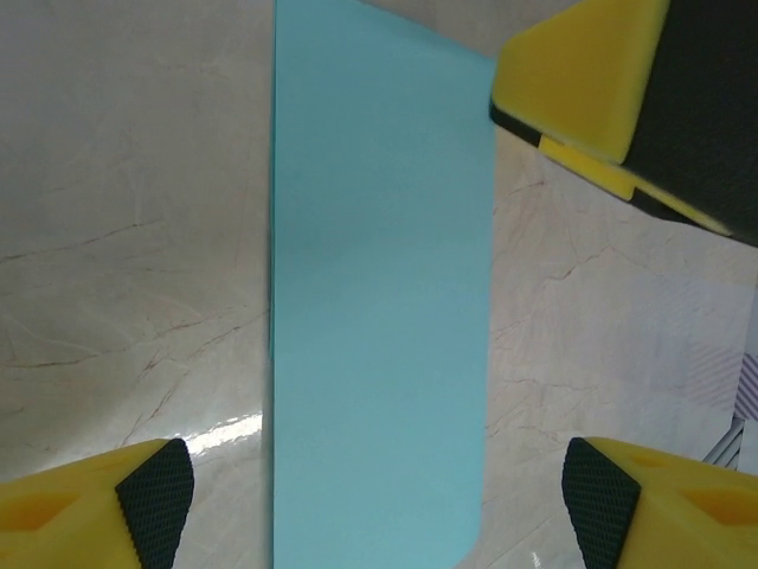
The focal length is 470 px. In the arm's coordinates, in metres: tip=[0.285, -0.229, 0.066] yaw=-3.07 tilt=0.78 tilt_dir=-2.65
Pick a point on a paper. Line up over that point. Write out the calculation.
Paper: pixel (379, 298)
Spot straight below the gripper: (257, 393)
Gap right in the picture ~ 0.044 m
Gap up in the picture ~ 0.022 m
Picture right, in the arm's axes = (cos(yaw), sin(yaw)) = (cos(-3.07), sin(-3.07)) = (-0.997, -0.072)
Picture up, in the arm's axes = (-sin(yaw), cos(yaw)) = (0.072, -0.997)
Move = gap right * picture right + gap up * picture up = 0.044 * (-0.997, -0.072) + 0.022 * (0.072, -0.997) = (-0.042, -0.025) m
Goal = tip + move = (0.285, -0.229) + (-0.042, -0.025) = (0.243, -0.254) m
Length of the move = sqrt((-0.042)**2 + (-0.025)**2) = 0.049 m
Lined up already (within 0.02 m)? 0.049 >= 0.02, so no
